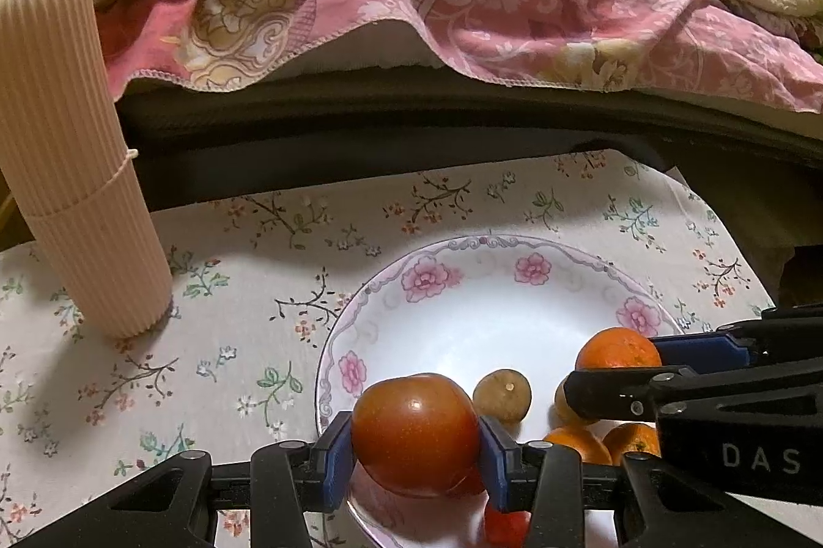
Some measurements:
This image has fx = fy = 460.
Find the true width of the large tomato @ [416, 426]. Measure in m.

0.037 m

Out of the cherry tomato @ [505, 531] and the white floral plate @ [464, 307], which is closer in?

the cherry tomato

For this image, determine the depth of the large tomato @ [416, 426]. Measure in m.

0.124 m

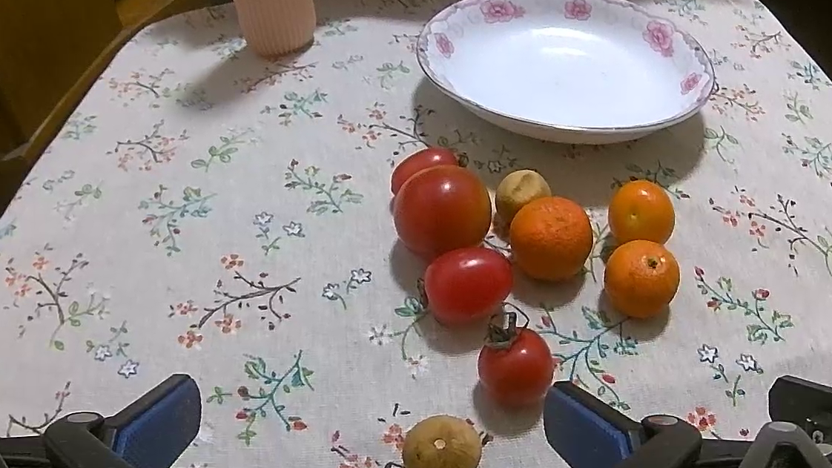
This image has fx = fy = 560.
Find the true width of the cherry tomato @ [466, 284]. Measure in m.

0.034 m

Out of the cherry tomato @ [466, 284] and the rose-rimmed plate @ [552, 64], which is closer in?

the cherry tomato

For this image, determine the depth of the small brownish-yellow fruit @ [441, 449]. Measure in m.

0.164 m

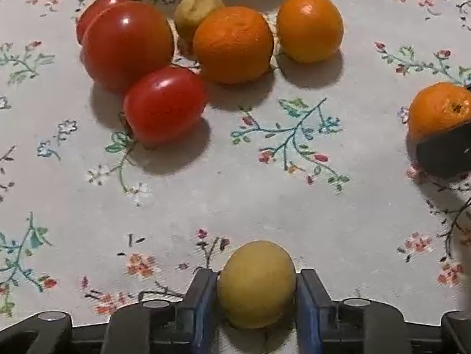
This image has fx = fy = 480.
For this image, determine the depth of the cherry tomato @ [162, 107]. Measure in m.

0.181 m

